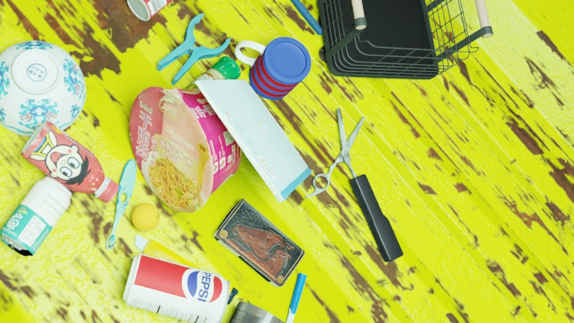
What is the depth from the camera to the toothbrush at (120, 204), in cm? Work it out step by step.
Edge pixels: (132, 159), (110, 249)
Actual size across the view ≈ 13.2 cm
Apparent size = √((132 - 110)² + (249 - 159)²) = 93 px
Focal length ≈ 670 px
Distance from the camera = focal length · actual size / apparent size = 670 · 13.2 / 93 = 95.1 cm
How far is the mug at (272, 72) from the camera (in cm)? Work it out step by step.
Edge pixels: (235, 54), (309, 54)
Actual size across the view ≈ 11.5 cm
Apparent size = 309 - 235 = 74 px
Distance from the camera = focal length · actual size / apparent size = 670 · 11.5 / 74 = 104.1 cm
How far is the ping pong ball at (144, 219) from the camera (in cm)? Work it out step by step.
Edge pixels: (130, 217), (159, 217)
Actual size across the view ≈ 4.1 cm
Apparent size = 159 - 130 = 29 px
Distance from the camera = focal length · actual size / apparent size = 670 · 4.1 / 29 = 94.7 cm
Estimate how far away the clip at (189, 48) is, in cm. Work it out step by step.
Edge pixels: (203, 16), (157, 63)
Actual size across the view ≈ 10.2 cm
Apparent size = √((203 - 157)² + (63 - 16)²) = 66 px
Distance from the camera = focal length · actual size / apparent size = 670 · 10.2 / 66 = 103.5 cm
